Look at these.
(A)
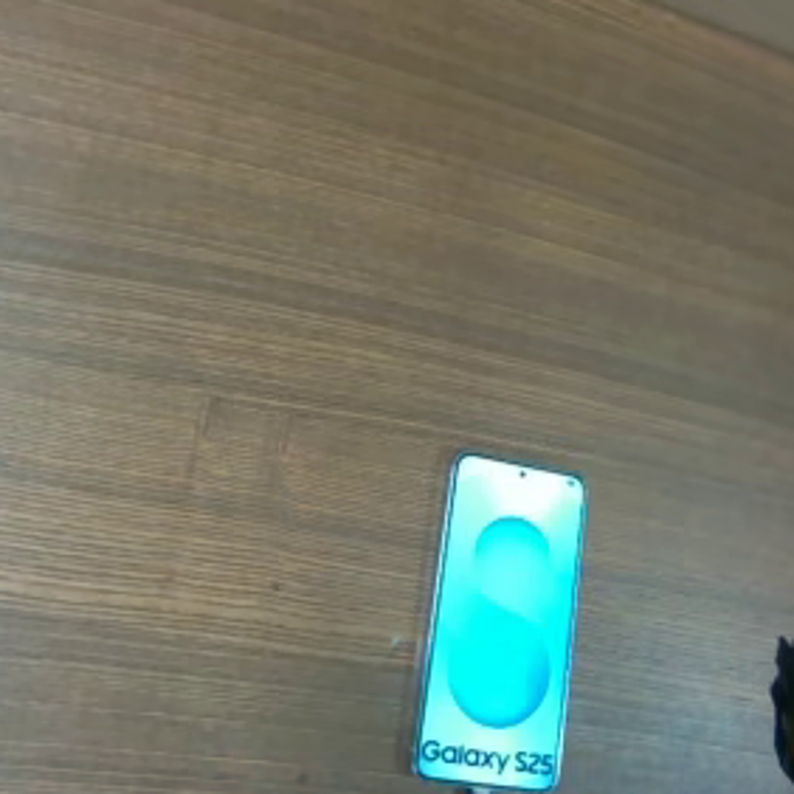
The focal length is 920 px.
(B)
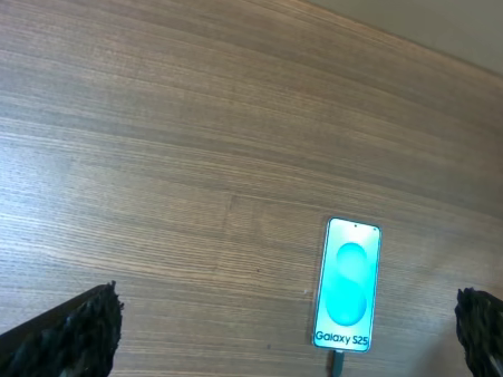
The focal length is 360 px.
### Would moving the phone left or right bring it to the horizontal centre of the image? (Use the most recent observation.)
left

